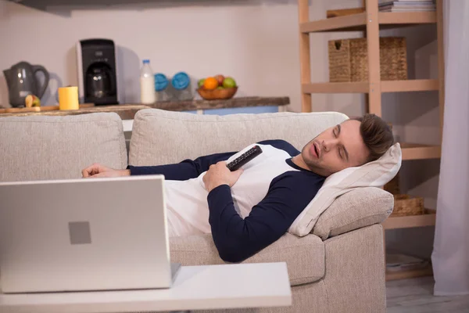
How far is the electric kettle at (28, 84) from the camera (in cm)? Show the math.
Opposite edges: (4, 76), (49, 76)
Actual size ≈ 27.7 cm
Size in pixels = 49 - 4 = 45 px
Focal length ≈ 640 px
Distance = focal length * actual size / size in pixels = 640 * 27.7 / 45 = 394.0 cm
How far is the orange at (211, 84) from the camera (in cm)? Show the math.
Opposite edges: (202, 84), (218, 84)
Actual size ≈ 9.6 cm
Size in pixels = 218 - 202 = 16 px
Distance = focal length * actual size / size in pixels = 640 * 9.6 / 16 = 384.0 cm
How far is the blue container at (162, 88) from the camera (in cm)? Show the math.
Opposite edges: (161, 73), (163, 100)
Actual size ≈ 18.0 cm
Size in pixels = sqrt((163 - 161)^2 + (100 - 73)^2) = 27 px
Distance = focal length * actual size / size in pixels = 640 * 18.0 / 27 = 426.7 cm
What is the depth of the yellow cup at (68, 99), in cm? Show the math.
Opposite edges: (68, 86), (68, 110)
Actual size ≈ 12.5 cm
Size in pixels = 110 - 86 = 24 px
Distance = focal length * actual size / size in pixels = 640 * 12.5 / 24 = 333.3 cm
